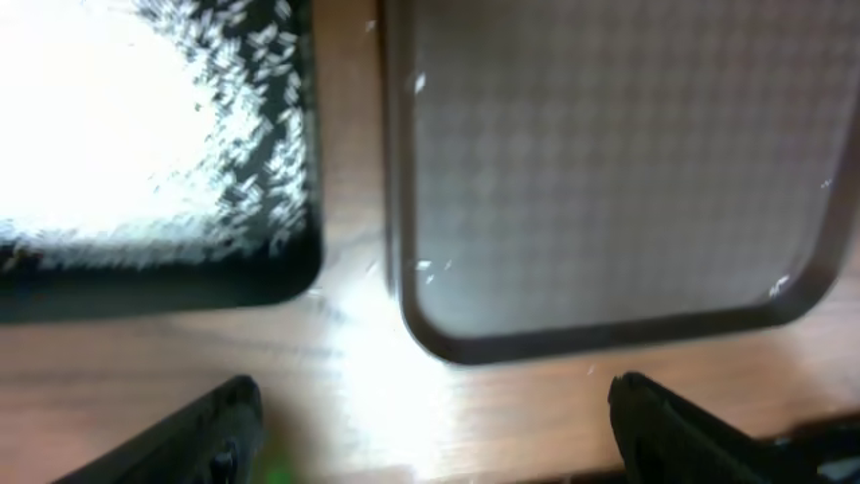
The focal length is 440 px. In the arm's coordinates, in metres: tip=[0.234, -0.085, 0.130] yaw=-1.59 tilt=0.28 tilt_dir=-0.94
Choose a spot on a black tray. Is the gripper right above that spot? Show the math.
Black tray: pixel (261, 276)
Where the gripper would land: (371, 231)
Gap right in the picture ≈ -0.055 m
Gap up in the picture ≈ -0.015 m
Picture right, in the arm's axes = (cos(yaw), sin(yaw)) = (cos(-1.59), sin(-1.59)) = (-0.019, -1.000)
Picture up, in the arm's axes = (-sin(yaw), cos(yaw)) = (1.000, -0.019)
Move = gap right · picture right + gap up · picture up = -0.055 · (-0.019, -1.000) + (-0.015) · (1.000, -0.019) = (-0.014, 0.055) m
Target = tip + move = (0.234, -0.085) + (-0.014, 0.055) = (0.220, -0.030) m
Distance to move = √((-0.014)² + 0.055²) = 0.057 m
Lined up (within 0.02 m)? 0.057 ≥ 0.02, so no
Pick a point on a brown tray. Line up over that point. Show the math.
Brown tray: pixel (625, 136)
Where the gripper would land: (371, 231)
Gap right in the picture ≈ 0.139 m
Gap up in the picture ≈ 0.049 m
Picture right, in the arm's axes = (cos(yaw), sin(yaw)) = (cos(-1.59), sin(-1.59)) = (-0.019, -1.000)
Picture up, in the arm's axes = (-sin(yaw), cos(yaw)) = (1.000, -0.019)
Move = gap right · picture right + gap up · picture up = 0.139 · (-0.019, -1.000) + 0.049 · (1.000, -0.019) = (0.046, -0.140) m
Target = tip + move = (0.234, -0.085) + (0.046, -0.140) = (0.280, -0.225) m
Distance to move = √(0.046² + (-0.140)²) = 0.147 m
Lined up before moving (within 0.02 m)? 0.147 ≥ 0.02, so no
